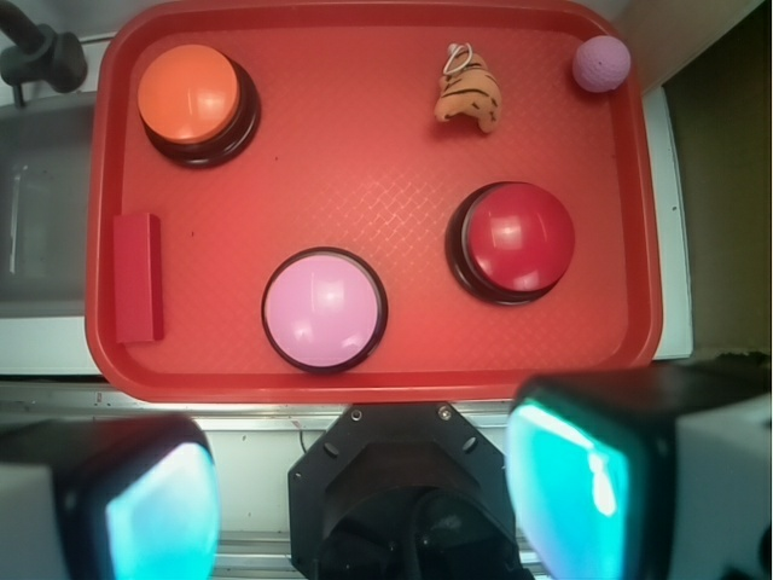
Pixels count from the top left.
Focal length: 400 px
### Tell me the distance from the camera to the red block.
[1] 10.8 in [2] 22.5 in
1

### How long does the red block measure from end to end?
[1] 6.3 in [2] 3.5 in
2

### Can you tell whether the small pink ball is broader than 0.8 in?
[1] No [2] Yes
2

### I need to know which is nearer the camera, the red tray or the pink button near (324, 309).
[1] the pink button [2] the red tray
1

### Jaw opening for the red block?
[1] 0.3 in [2] 0.7 in [3] 1.3 in [4] 2.6 in
3

### Distance of the red tray near (361, 133) relative to the red block near (139, 277)?
[1] 3.8 in [2] 7.5 in
2

